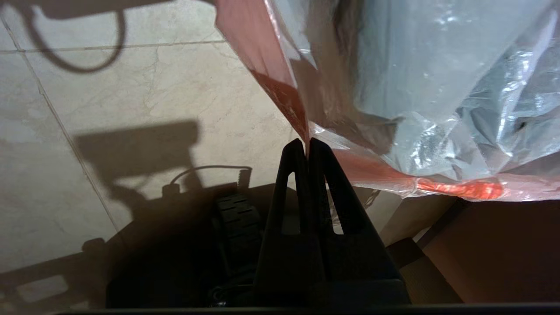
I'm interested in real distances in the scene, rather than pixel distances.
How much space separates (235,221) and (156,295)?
0.166 meters

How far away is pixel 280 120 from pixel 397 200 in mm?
626

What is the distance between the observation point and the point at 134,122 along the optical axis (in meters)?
0.359

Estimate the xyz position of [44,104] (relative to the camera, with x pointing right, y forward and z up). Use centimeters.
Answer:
(-24.7, 30.3, 6.0)

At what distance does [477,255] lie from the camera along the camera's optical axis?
112.0cm

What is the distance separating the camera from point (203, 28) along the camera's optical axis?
31.3 centimetres

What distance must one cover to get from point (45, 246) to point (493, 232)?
133.6 centimetres

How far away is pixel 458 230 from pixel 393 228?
0.330 meters

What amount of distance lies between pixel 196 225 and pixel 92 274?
21.3 cm

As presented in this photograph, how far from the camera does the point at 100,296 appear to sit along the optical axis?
60.8 cm

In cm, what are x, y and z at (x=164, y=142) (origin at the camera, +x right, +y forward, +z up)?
(-15.8, 39.7, 2.6)

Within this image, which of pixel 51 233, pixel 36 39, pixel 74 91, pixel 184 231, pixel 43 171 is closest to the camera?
pixel 36 39

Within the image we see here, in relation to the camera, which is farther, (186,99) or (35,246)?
(35,246)

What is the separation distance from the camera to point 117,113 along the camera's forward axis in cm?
34.2

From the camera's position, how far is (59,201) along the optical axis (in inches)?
15.68

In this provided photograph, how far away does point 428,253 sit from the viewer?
1.325 m

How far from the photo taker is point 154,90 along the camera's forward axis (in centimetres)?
33.9

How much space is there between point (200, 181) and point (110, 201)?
13.6 centimetres

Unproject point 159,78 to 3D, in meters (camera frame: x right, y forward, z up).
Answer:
(-0.139, 0.332, 0.095)

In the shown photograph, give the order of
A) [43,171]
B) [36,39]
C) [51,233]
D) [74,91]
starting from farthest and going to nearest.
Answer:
[51,233]
[43,171]
[74,91]
[36,39]

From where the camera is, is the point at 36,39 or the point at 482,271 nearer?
the point at 36,39

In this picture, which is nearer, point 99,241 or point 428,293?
point 99,241

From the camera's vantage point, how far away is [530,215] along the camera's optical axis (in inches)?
37.68
